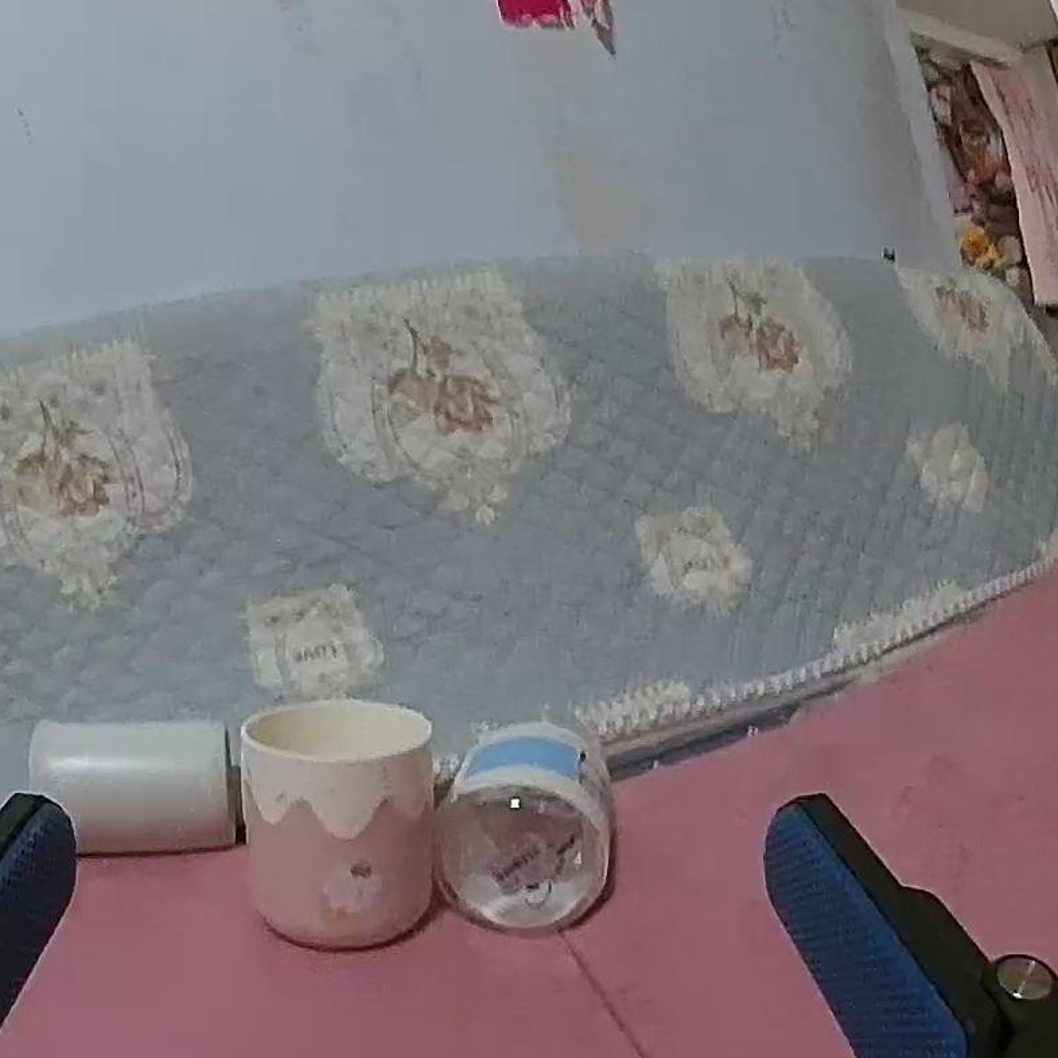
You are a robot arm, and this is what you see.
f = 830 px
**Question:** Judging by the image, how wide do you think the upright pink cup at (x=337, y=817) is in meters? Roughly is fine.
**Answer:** 0.08

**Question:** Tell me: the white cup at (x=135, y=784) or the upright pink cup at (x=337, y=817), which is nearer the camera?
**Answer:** upright pink cup

